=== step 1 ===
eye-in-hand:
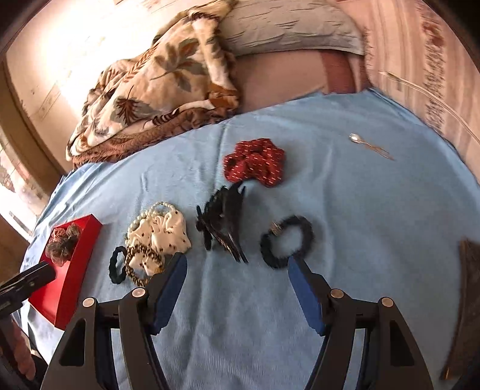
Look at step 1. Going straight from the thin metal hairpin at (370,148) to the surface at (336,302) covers 27.1 cm.
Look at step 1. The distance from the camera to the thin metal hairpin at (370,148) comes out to 23.7 cm.
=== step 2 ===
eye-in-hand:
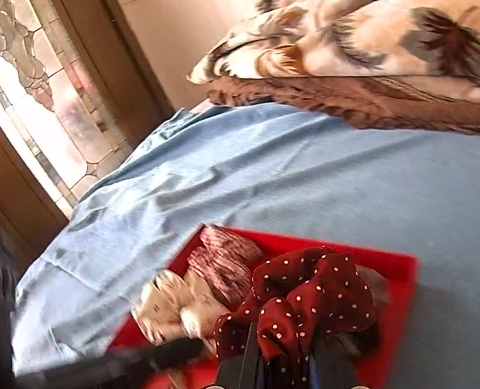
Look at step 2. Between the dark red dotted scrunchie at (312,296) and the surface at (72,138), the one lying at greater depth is the surface at (72,138).
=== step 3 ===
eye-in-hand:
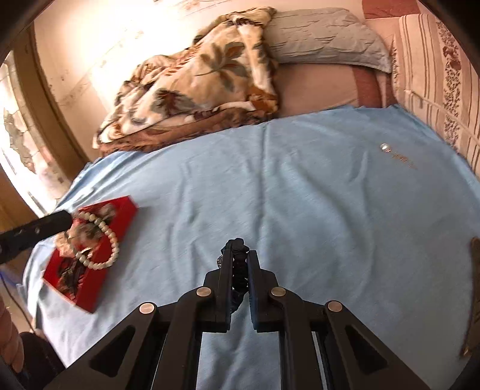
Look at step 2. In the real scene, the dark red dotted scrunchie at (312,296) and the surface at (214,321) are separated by 15.7 cm, point to point.
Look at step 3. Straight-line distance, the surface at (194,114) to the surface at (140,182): 24.7 cm.
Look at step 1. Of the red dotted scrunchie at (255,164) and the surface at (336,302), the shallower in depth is the surface at (336,302).
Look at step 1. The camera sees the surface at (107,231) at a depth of 28.5 cm.
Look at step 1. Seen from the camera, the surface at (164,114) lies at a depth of 44.9 cm.
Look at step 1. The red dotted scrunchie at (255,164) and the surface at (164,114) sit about 36.1 cm from each other.
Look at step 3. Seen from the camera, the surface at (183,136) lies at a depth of 53.1 cm.
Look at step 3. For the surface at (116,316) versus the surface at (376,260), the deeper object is the surface at (116,316).
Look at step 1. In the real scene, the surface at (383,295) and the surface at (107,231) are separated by 42.3 cm, point to point.
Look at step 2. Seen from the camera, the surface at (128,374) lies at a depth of 12.7 cm.
